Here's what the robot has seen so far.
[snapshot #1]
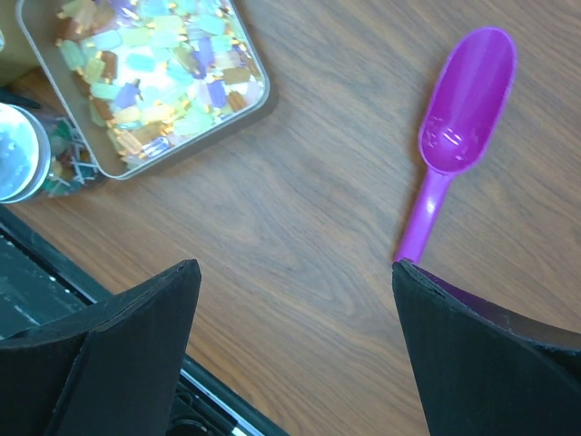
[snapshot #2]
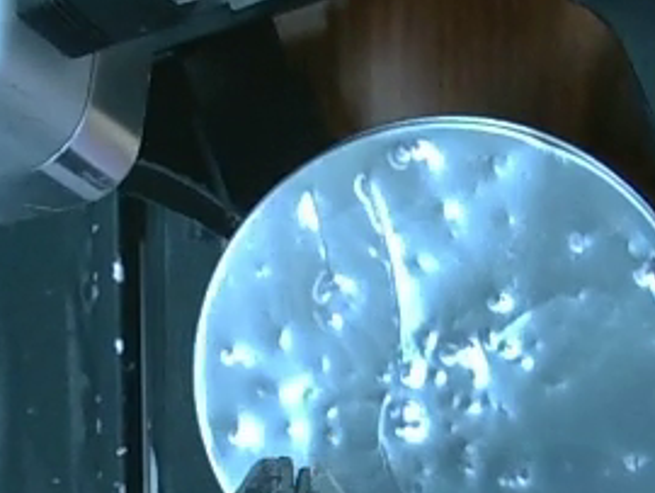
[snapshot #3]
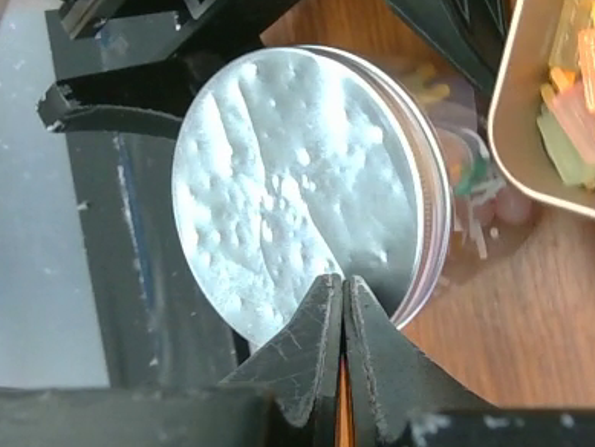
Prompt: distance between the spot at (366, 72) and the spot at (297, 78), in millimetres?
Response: 17 mm.

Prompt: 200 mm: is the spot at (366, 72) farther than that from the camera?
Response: No.

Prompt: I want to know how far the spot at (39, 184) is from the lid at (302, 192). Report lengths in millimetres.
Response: 311 mm.

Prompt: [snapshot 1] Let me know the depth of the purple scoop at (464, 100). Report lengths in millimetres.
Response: 318 mm.

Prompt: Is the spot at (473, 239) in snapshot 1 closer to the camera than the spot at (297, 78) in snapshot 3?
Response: No.

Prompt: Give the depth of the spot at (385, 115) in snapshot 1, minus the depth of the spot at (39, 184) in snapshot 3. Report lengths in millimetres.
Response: -54 mm.

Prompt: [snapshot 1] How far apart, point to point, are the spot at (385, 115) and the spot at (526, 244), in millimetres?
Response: 198 mm.

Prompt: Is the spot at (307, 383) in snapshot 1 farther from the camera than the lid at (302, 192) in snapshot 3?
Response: Yes.

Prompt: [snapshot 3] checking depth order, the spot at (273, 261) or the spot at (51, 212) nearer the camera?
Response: The spot at (273, 261).

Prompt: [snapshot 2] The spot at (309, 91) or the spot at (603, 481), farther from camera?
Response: The spot at (309, 91).

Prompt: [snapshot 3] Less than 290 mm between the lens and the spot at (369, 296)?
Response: Yes.

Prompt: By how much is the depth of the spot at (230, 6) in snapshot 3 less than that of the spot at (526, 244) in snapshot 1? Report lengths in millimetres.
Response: 156 mm.

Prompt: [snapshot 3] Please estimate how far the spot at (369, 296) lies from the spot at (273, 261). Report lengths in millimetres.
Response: 40 mm.

